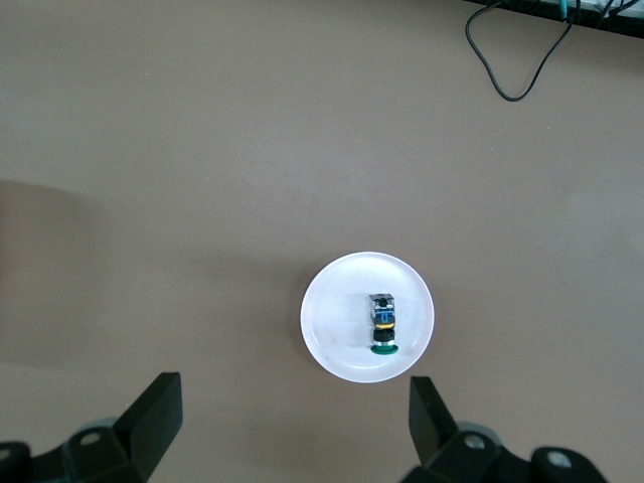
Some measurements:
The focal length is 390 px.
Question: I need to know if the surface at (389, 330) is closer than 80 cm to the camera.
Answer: yep

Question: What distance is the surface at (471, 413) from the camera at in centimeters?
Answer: 57.5

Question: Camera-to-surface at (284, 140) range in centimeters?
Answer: 54.0

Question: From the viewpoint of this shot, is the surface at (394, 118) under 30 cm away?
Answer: nope

